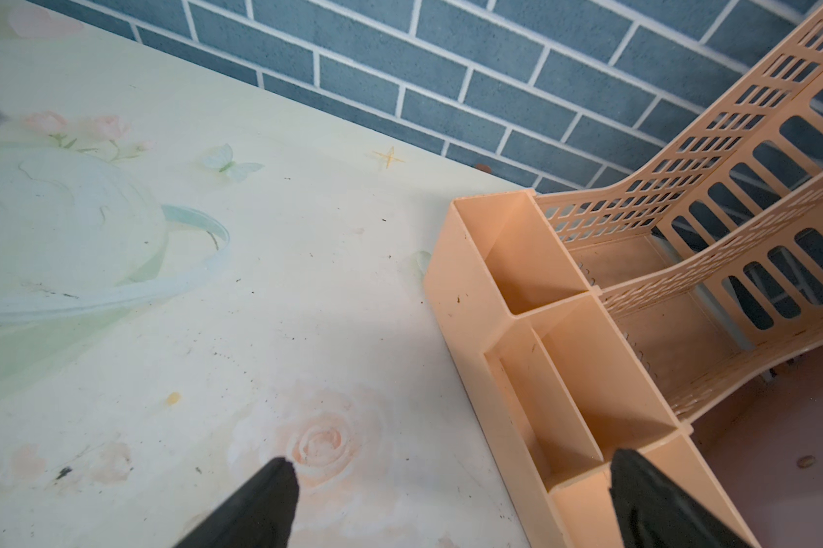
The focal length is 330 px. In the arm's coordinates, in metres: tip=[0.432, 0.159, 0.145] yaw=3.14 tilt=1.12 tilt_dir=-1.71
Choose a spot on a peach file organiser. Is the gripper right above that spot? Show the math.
Peach file organiser: at (604, 332)
Going straight down, the gripper lands at: (389, 500)
Gap right in the picture ≈ 0.108 m
Gap up in the picture ≈ 0.076 m
Picture right, in the arm's axes = (cos(yaw), sin(yaw)) = (cos(3.14), sin(3.14)) = (-1.000, 0.002)
Picture up, in the arm's axes = (-sin(yaw), cos(yaw)) = (-0.002, -1.000)
Move = gap right · picture right + gap up · picture up = 0.108 · (-1.000, 0.002) + 0.076 · (-0.002, -1.000) = (-0.108, -0.076) m
Target = tip + move = (0.432, 0.159) + (-0.108, -0.076) = (0.324, 0.083) m
Length of the move = √((-0.108)² + (-0.076)²) = 0.132 m
Lined up (within 0.02 m)? 0.132 ≥ 0.02, so no
